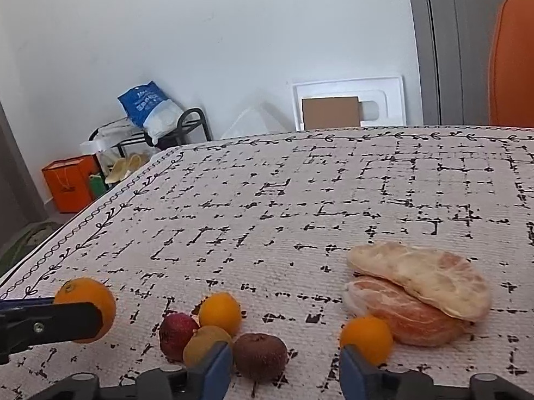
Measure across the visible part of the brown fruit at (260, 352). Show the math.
Actual span ≈ 2.2 cm
Opposite edges: (260, 334), (260, 380)
Apparent span = 380 - 334 = 46 px
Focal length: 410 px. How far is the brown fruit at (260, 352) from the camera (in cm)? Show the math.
Depth = focal length × actual span / apparent span = 410 × 2.2 / 46 = 19.6 cm
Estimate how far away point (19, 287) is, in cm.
31.0
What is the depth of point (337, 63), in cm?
151.9
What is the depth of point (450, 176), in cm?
31.3
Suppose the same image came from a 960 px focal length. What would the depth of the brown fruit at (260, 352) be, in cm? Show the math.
Depth = focal length × actual span / apparent span = 960 × 2.2 / 46 = 45.9 cm
